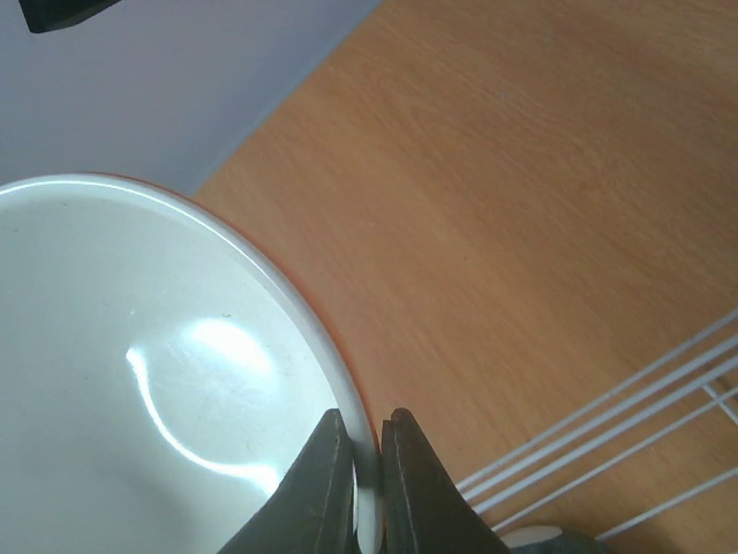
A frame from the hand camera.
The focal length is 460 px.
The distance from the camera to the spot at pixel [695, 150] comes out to 30.1 cm.
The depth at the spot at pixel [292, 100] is 50.1 cm.
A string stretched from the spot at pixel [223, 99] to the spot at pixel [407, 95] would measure 23.6 cm.
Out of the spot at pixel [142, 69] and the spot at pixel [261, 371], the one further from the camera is the spot at pixel [142, 69].
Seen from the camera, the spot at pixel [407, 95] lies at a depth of 42.9 cm.
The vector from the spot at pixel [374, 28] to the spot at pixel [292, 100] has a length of 11.6 cm.
